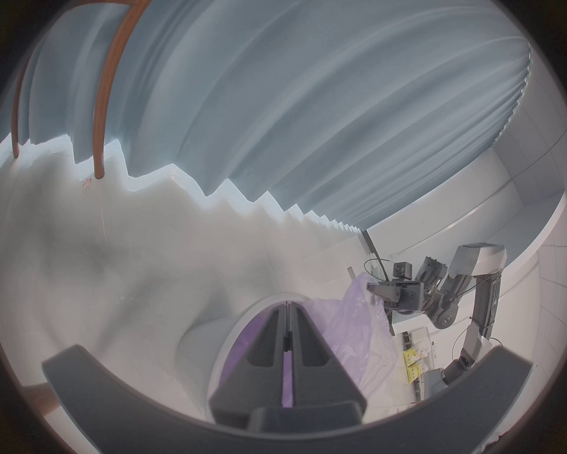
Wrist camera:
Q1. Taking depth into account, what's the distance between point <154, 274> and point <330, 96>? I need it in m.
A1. 0.581 m

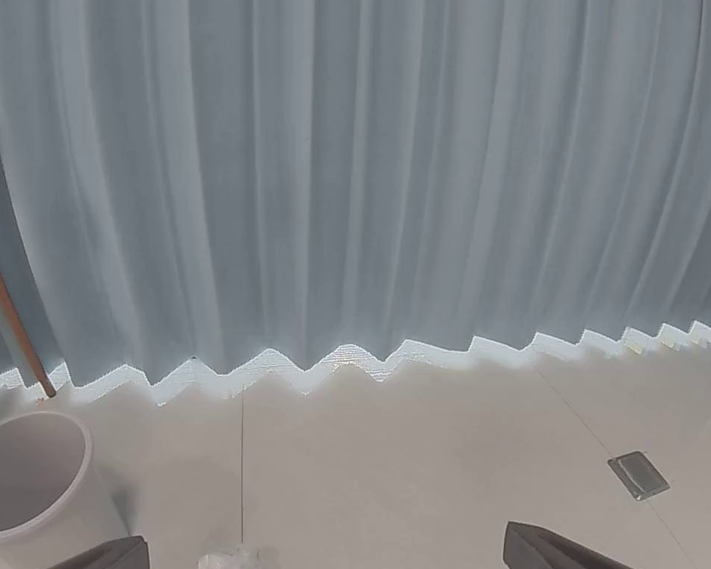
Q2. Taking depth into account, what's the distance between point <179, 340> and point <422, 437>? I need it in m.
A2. 0.614 m

